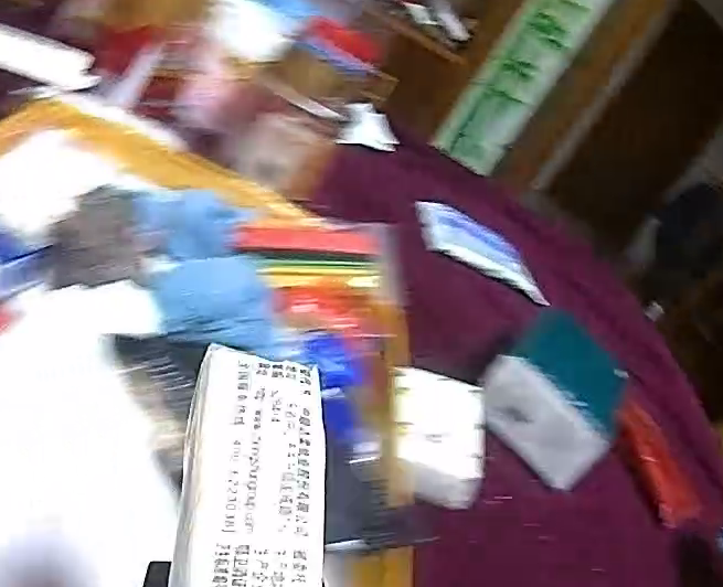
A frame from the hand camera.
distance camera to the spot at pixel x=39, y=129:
349mm
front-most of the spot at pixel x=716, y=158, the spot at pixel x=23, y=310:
The spot at pixel x=23, y=310
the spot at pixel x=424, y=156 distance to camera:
855mm
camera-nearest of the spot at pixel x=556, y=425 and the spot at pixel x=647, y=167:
The spot at pixel x=556, y=425
